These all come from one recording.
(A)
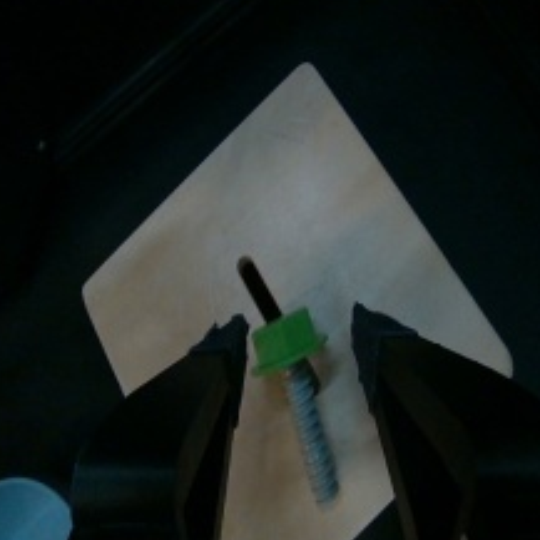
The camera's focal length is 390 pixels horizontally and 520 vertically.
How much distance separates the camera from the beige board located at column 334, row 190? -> Maybe 27.1 cm.
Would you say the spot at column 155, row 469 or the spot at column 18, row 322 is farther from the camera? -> The farther one is the spot at column 18, row 322.
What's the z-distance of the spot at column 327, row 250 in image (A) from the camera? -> I'd estimate 26.2 cm.
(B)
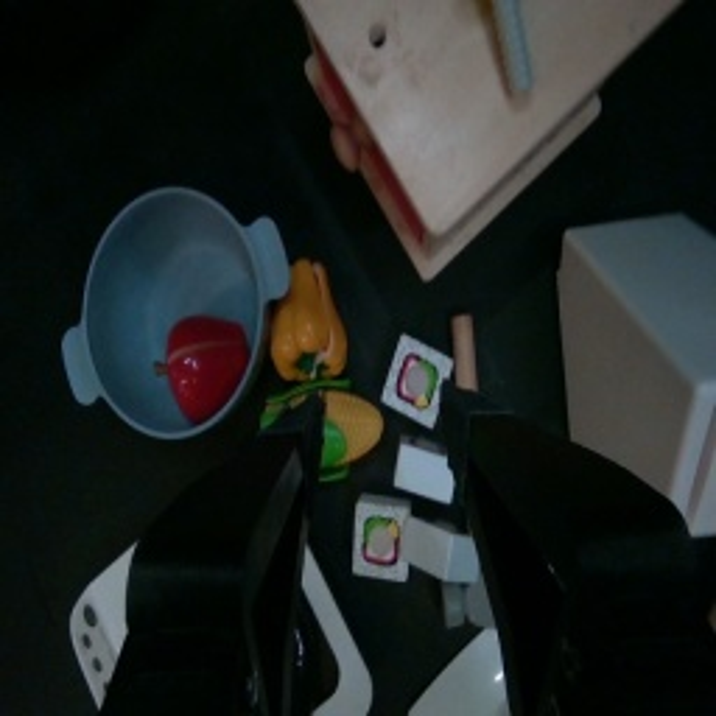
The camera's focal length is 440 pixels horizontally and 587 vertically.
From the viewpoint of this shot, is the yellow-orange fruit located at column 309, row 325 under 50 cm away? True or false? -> True.
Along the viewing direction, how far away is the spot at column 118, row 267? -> Its depth is about 29.1 cm.
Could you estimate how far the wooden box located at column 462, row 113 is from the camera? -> That's 20.2 cm.
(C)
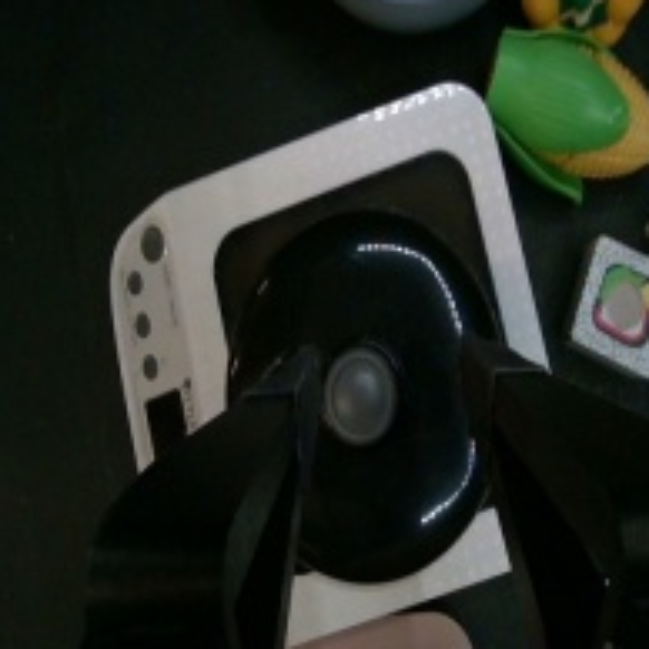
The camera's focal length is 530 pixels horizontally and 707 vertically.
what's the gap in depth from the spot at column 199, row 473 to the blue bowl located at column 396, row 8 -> The blue bowl located at column 396, row 8 sits 12.1 cm further back.
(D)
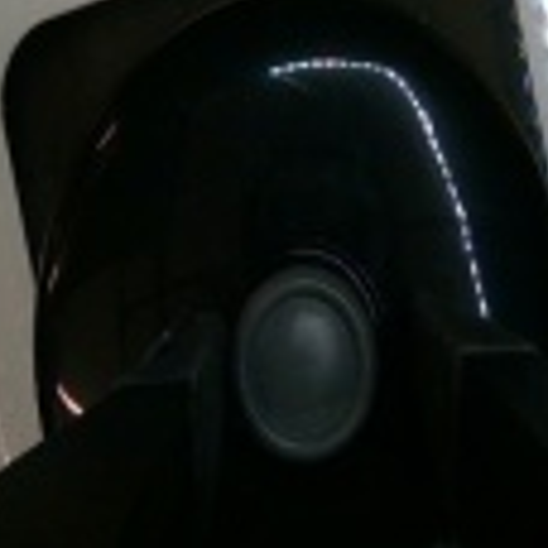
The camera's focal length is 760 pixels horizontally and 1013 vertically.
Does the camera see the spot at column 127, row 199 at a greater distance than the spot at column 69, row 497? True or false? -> True.
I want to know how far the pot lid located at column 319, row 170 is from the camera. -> Roughly 14.6 cm from the viewpoint.
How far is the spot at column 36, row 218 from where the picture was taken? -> Depth: 16.4 cm.
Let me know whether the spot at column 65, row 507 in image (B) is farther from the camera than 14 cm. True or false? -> True.
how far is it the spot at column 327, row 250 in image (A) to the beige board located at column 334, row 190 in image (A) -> I'd say 3.3 cm.
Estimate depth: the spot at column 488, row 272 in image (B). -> It's about 30.4 cm away.
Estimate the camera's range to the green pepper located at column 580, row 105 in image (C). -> That's 20.6 cm.
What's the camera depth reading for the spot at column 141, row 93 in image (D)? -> About 14.8 cm from the camera.
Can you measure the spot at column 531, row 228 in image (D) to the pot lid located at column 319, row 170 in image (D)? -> roughly 4.3 cm
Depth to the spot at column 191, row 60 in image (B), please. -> 33.0 cm, roughly.
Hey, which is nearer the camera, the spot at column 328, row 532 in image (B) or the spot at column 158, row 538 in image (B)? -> The spot at column 158, row 538 in image (B) is in front.
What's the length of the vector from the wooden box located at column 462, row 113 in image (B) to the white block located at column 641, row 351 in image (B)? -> Around 12.1 cm, point to point.
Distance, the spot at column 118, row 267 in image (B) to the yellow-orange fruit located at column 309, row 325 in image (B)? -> I get 13.5 cm.
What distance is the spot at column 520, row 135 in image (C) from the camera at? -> The spot at column 520, row 135 in image (C) sits about 22.2 cm away.
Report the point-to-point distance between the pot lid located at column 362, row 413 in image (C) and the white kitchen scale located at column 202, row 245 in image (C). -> About 9.1 cm apart.
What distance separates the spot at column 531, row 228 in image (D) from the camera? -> About 14.9 cm from the camera.
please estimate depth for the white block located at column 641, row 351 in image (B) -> It's 21.0 cm away.
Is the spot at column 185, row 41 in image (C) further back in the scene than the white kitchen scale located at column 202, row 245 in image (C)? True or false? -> True.
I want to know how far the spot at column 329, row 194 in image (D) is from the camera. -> Its depth is about 14.6 cm.
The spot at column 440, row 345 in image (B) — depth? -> It's 30.5 cm away.
